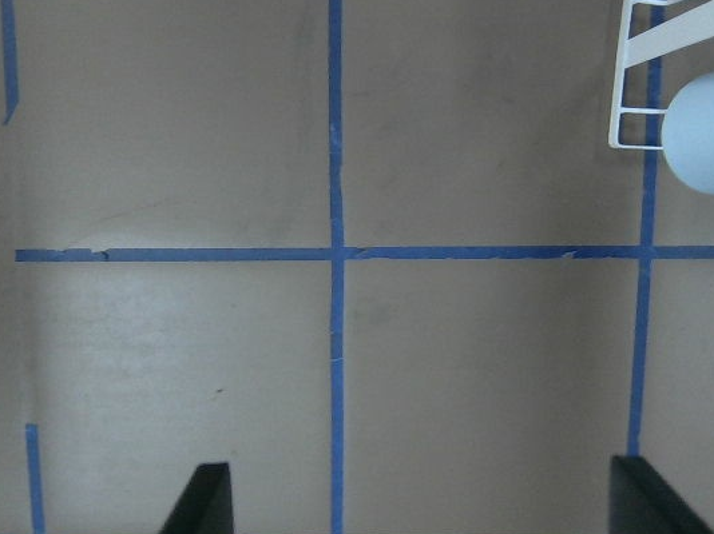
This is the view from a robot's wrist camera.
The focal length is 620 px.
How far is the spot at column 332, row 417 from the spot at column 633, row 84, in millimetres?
That's roughly 348 millimetres.
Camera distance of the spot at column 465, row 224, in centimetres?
47.8 centimetres, roughly.
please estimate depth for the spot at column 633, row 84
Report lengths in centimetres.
Depth: 45.8 centimetres.
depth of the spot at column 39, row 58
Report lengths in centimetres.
46.5 centimetres, roughly.
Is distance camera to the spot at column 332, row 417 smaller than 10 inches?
No
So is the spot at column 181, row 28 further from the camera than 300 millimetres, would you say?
Yes
